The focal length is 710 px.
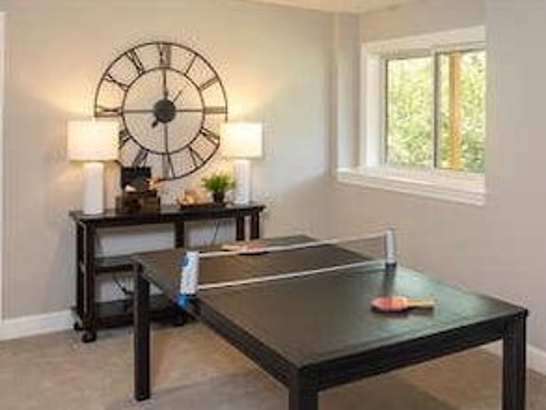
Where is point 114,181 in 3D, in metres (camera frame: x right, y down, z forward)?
(-0.99, -0.14, 4.70)

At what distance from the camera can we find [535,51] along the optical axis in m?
3.60

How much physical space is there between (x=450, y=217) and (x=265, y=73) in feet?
5.74

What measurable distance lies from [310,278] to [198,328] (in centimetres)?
183

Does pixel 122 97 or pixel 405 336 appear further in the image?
pixel 122 97

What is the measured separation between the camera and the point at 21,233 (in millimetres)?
4474

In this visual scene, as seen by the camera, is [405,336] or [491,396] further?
[491,396]

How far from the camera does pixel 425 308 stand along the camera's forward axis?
92.6 inches

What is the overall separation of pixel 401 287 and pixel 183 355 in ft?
5.87

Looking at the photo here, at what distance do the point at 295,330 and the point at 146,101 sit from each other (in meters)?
2.96

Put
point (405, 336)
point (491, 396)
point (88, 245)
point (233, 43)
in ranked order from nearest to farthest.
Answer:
point (405, 336) < point (491, 396) < point (88, 245) < point (233, 43)

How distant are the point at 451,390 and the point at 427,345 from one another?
146 cm

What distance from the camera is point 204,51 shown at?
4909 millimetres

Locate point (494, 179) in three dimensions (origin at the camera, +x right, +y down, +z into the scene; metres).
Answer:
(1.26, -0.14, 3.90)

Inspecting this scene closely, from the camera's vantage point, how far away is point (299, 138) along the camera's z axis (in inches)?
210

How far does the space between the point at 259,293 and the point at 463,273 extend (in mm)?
1988

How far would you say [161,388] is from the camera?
3564 mm

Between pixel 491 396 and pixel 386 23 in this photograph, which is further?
pixel 386 23

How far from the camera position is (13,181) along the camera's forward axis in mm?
4428

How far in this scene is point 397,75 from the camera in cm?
525

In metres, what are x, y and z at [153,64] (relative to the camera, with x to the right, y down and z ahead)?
(-0.75, -0.90, 4.76)

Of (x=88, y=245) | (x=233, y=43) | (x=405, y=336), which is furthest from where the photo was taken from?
(x=233, y=43)

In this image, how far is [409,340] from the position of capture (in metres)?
2.05
